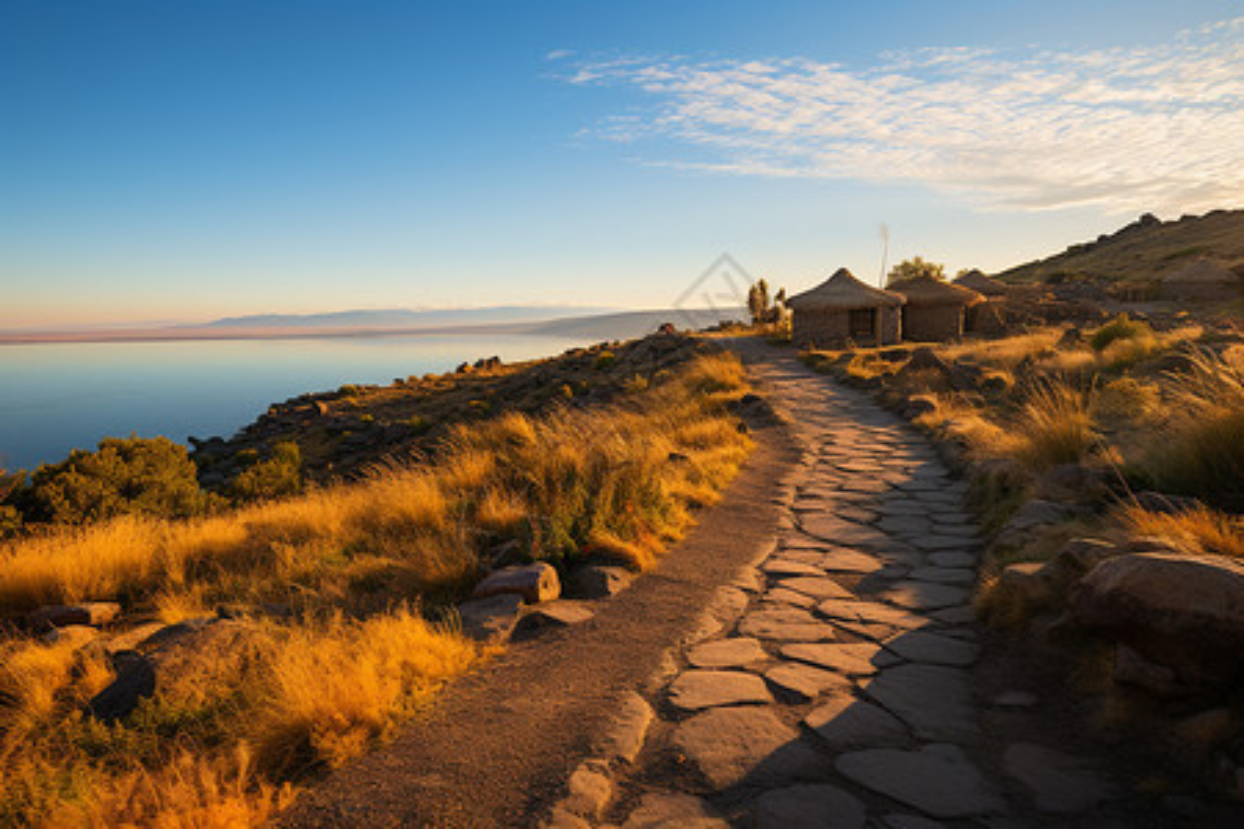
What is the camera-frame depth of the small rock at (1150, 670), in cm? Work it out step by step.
Opposite edges: (1114, 662), (1186, 688)
Physical span parallel to the image plane ≈ 28.2 cm
Apparent span = √((1186 - 1114)² + (688 - 662)²) = 77 px
Focal length ≈ 660 px
Distance from the camera = focal length · physical span / apparent span = 660 · 28.2 / 77 = 241.7 cm
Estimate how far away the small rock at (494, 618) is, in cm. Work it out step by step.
Opposite edges: (458, 620), (524, 607)
Physical span parallel to the image plane ≈ 39.4 cm
Apparent span = √((524 - 458)² + (620 - 607)²) = 67 px
Distance from the camera = focal length · physical span / apparent span = 660 · 39.4 / 67 = 388.1 cm
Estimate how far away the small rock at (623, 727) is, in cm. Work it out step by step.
Opposite edges: (639, 693), (609, 760)
Physical span parallel to the image plane ≈ 30.3 cm
Apparent span = √((639 - 609)² + (760 - 693)²) = 73 px
Distance from the camera = focal length · physical span / apparent span = 660 · 30.3 / 73 = 273.9 cm
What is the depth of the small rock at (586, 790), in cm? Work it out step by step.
Opposite edges: (590, 761), (590, 819)
Physical span parallel to the image plane ≈ 20.4 cm
Apparent span = 819 - 761 = 58 px
Distance from the camera = focal length · physical span / apparent span = 660 · 20.4 / 58 = 232.1 cm
